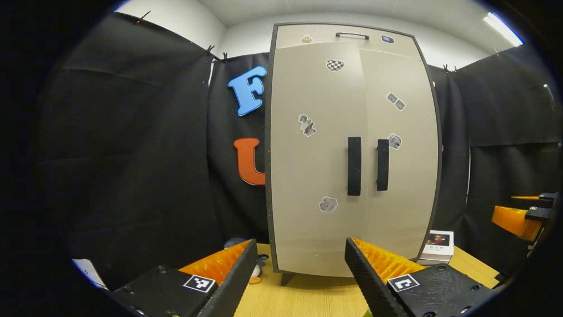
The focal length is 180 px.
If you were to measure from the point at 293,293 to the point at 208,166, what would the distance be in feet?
2.844

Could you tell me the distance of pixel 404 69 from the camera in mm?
365

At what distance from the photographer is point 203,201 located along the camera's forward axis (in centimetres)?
90.5

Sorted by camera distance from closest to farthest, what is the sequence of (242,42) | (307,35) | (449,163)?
(307,35) < (449,163) < (242,42)

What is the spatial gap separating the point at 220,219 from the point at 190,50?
1.161 meters

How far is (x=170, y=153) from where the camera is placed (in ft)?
2.400

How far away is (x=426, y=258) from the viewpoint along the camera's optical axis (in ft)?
1.248

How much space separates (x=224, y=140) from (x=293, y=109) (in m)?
0.684

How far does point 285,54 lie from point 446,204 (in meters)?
1.277

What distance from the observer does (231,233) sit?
103.6 centimetres

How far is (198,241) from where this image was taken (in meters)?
0.811

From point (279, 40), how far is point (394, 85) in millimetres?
377

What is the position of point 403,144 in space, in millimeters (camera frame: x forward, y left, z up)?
(374, -309, 42)

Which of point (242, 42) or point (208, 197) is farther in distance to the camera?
point (242, 42)

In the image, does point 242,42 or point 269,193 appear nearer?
point 269,193

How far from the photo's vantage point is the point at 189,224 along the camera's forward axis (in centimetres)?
78.7

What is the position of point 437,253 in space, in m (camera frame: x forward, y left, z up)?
(0.375, -0.575, -0.411)

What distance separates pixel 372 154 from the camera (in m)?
0.388

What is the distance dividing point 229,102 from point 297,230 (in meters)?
0.909

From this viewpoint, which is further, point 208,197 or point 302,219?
point 208,197

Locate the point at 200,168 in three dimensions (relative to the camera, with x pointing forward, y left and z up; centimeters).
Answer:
(90.3, 44.7, -6.1)

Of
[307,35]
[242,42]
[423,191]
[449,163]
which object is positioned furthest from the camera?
[242,42]

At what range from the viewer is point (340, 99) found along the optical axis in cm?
40.0
